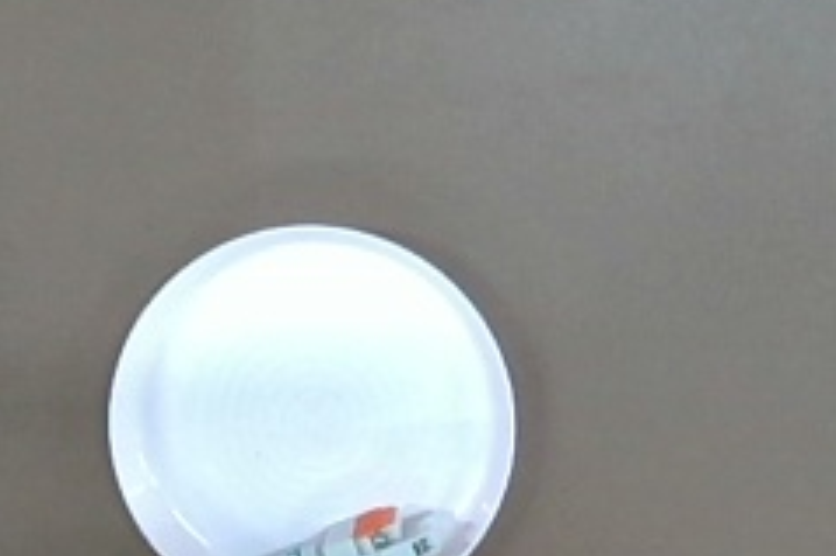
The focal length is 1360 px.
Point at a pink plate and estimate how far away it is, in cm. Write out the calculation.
Pixel: (313, 379)
Edges: (110, 424), (515, 424)
Size in the image = 515 - 110 = 405 px
Actual size ~ 18.5 cm
Distance = focal length * actual size / size in the image = 1360 * 18.5 / 405 = 62.1 cm
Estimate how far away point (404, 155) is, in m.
0.615
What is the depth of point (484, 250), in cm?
62.0
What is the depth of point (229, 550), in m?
0.631
